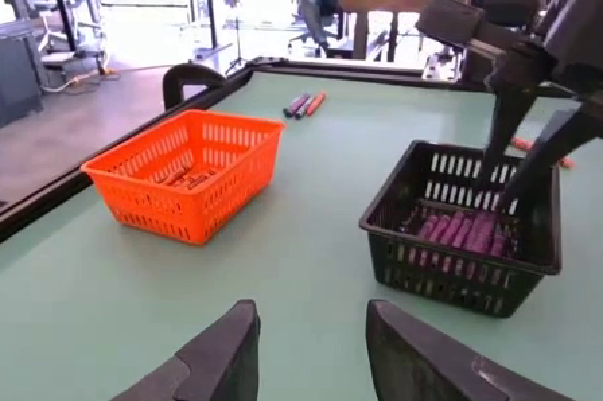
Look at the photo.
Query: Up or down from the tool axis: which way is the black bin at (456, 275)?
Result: down
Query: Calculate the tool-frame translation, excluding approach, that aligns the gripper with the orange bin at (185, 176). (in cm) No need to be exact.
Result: left: 10 centimeters; down: 3 centimeters
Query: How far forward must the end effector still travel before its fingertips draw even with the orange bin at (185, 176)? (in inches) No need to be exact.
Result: approximately 14 inches
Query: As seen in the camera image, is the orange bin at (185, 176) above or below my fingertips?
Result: above
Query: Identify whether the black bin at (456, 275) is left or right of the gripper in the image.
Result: right
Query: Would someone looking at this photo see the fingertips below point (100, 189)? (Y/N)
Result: Y
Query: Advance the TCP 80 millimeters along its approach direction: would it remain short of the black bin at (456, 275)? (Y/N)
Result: Y
